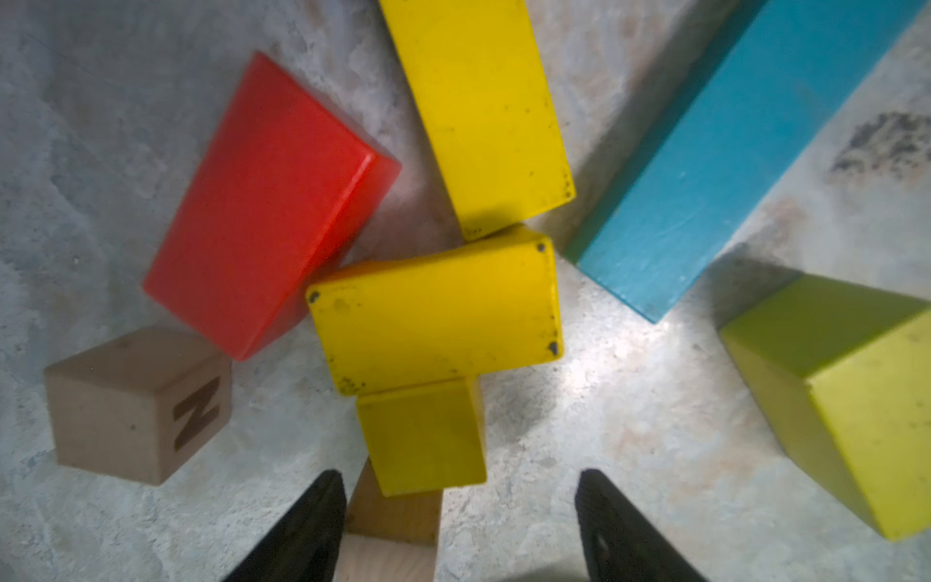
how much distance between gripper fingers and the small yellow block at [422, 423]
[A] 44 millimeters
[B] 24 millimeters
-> B
